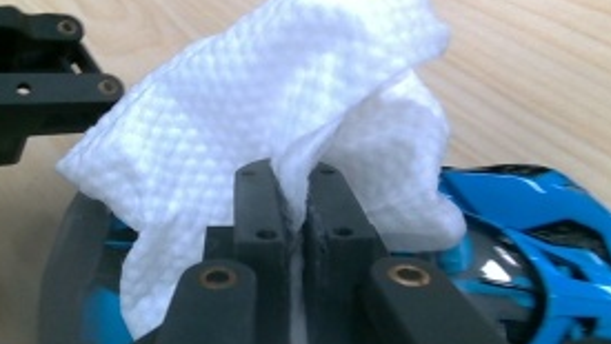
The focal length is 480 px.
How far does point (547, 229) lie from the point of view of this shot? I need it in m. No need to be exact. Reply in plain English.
Roughly 0.12 metres.
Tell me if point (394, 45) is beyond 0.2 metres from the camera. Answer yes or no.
no
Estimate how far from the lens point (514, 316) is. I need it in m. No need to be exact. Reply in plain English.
Looks like 0.11 metres.
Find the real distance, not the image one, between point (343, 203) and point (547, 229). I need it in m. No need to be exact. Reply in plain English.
Approximately 0.07 metres.
